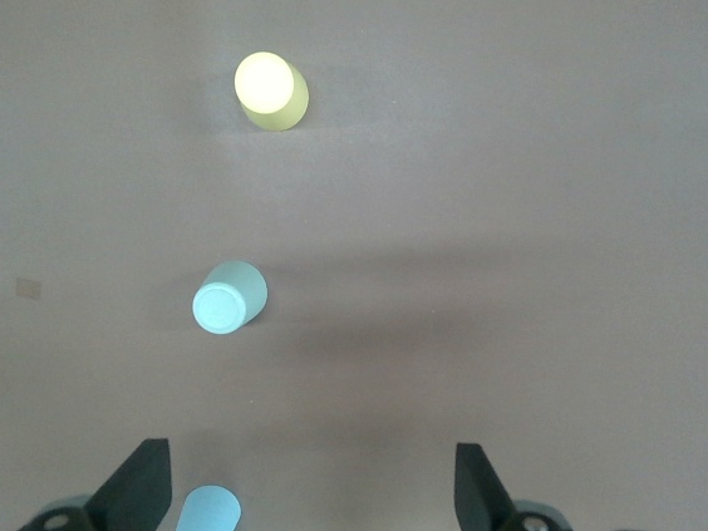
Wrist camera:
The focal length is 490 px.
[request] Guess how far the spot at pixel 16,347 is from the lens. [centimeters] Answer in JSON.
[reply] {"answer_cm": 59.3}
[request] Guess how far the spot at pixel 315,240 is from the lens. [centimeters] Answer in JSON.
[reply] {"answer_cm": 57.4}
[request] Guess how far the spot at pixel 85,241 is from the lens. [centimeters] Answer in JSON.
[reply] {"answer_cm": 57.0}
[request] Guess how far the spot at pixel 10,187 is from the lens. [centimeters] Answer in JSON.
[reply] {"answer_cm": 55.7}
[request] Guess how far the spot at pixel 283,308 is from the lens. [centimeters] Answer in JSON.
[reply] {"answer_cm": 58.9}
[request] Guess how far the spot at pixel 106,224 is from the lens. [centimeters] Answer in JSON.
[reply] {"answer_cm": 56.7}
